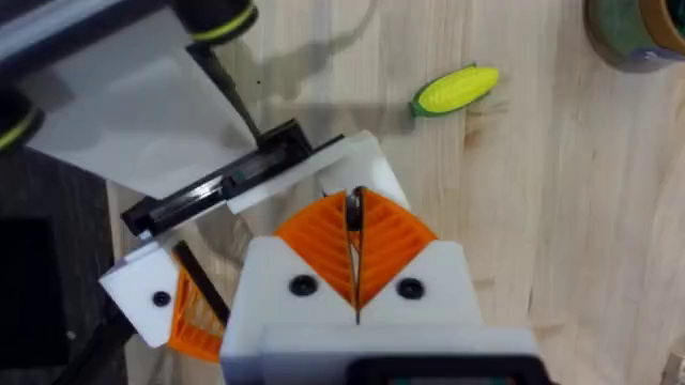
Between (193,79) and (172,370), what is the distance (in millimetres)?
398

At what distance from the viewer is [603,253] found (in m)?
0.447

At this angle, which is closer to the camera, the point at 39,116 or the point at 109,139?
the point at 39,116

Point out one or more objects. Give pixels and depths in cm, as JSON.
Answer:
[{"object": "bucket", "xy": [637, 27], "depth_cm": 33.7}]

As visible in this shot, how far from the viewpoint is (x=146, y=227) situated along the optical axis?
0.201m

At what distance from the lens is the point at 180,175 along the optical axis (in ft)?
0.593

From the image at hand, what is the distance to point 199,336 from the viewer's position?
0.809 ft

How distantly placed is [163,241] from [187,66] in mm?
132

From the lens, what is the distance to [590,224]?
1.441 ft

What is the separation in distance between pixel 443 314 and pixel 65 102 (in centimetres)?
12.5

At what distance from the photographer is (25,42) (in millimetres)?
83

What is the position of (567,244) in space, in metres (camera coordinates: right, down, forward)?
(0.248, 0.065, 0.441)

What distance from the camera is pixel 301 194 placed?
1.322ft

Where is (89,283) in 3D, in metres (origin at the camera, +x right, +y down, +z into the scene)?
(-0.845, 0.319, 1.280)

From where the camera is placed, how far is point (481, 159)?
414 millimetres

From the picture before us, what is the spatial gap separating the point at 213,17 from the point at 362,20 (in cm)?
30.7

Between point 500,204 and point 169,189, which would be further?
point 500,204

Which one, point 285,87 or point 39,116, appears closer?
point 39,116
